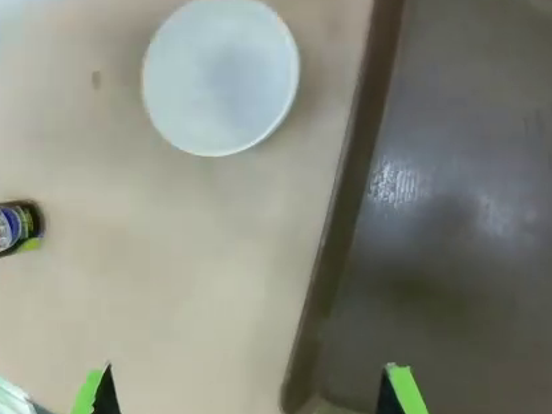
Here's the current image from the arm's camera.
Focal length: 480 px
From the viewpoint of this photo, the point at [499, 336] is 0.320 metres away.
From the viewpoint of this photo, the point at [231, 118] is 0.366 metres away.
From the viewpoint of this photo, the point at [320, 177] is 0.353 metres away.
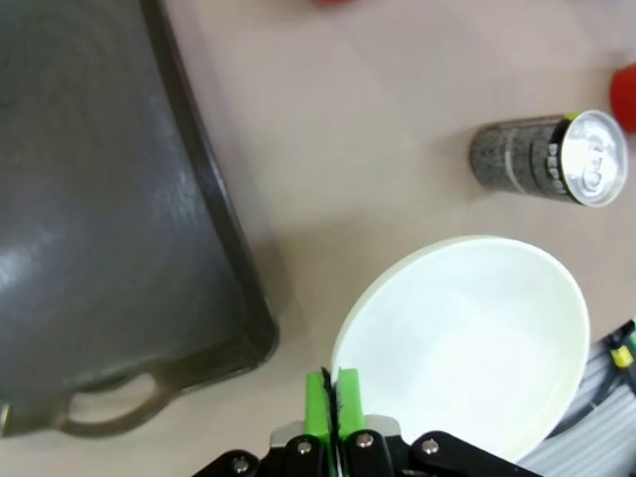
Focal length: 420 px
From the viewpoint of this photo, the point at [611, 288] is 0.378 metres away.
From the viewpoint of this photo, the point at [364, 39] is 0.273 metres away.
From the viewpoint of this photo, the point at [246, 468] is 0.089 metres away.
